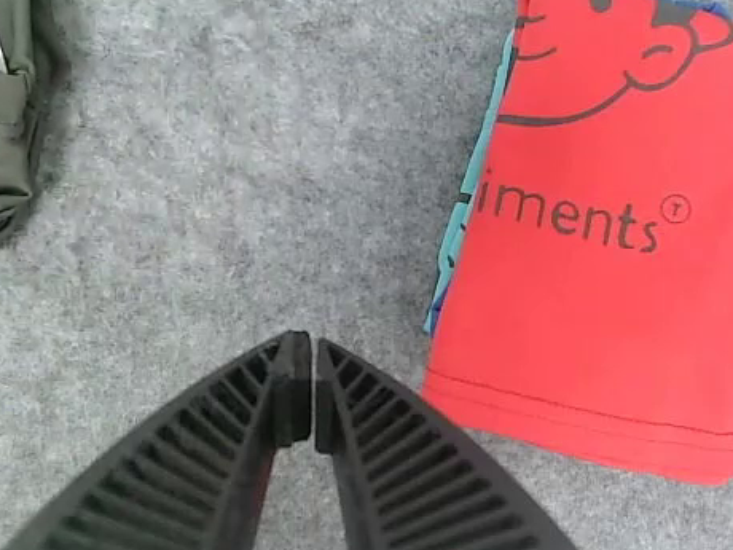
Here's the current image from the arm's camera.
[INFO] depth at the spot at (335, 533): 30.3 centimetres
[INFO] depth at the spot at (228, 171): 29.3 centimetres
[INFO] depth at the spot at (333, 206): 30.1 centimetres
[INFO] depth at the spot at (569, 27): 25.9 centimetres
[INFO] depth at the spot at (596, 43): 26.1 centimetres
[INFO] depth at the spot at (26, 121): 25.9 centimetres
